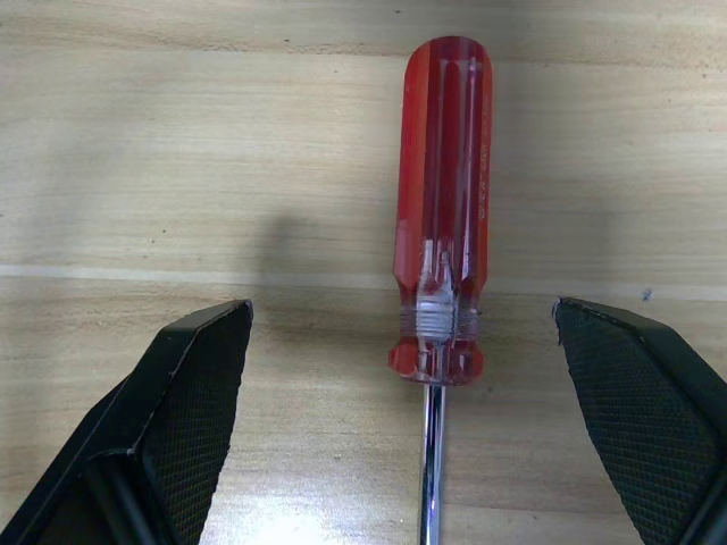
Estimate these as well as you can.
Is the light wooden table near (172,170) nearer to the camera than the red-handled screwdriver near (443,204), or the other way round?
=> The red-handled screwdriver.
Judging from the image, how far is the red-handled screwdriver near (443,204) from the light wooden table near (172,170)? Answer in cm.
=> 7.7 centimetres.
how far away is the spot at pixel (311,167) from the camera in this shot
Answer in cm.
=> 12.5 centimetres.
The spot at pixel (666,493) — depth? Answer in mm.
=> 65 millimetres.
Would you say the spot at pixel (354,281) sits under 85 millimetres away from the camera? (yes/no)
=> No.
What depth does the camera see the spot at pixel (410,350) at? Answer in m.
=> 0.102 metres.
